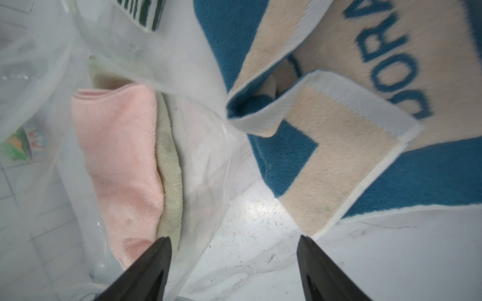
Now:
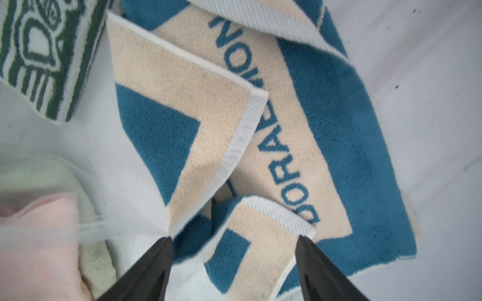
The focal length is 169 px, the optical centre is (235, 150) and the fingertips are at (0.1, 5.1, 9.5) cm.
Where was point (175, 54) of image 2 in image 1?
out of view
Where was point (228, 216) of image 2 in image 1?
[290, 100]
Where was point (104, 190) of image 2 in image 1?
[176, 95]
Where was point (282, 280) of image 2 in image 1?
[356, 195]
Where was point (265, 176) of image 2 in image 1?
[349, 53]
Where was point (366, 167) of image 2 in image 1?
out of view
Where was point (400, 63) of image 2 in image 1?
out of view
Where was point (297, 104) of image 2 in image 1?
out of view
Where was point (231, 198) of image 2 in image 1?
[295, 80]
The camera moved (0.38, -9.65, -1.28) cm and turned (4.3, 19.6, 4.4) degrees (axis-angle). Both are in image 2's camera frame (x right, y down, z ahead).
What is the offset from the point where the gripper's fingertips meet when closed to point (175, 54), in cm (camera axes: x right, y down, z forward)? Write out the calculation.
Same point in image 1: out of view, so can't triangulate
Depth by eye: about 16.0 cm
Right of the camera: about -5.7 cm
Down from the camera: about -8.5 cm
Offset = (right, down, depth) - fingertips = (-5.7, -8.5, 16.0) - (0.1, 5.1, 9.5) = (-5.8, -13.6, 6.5) cm
Between the fingers? no
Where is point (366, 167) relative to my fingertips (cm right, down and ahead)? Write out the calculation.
Same point in image 1: out of view, so can't triangulate
Depth by eye: about 16.8 cm
Right of the camera: about 13.1 cm
Down from the camera: about 1.5 cm
Offset = (right, down, depth) - fingertips = (13.1, 1.5, 16.8) - (0.1, 5.1, 9.5) = (13.0, -3.6, 7.3) cm
Between the fingers? no
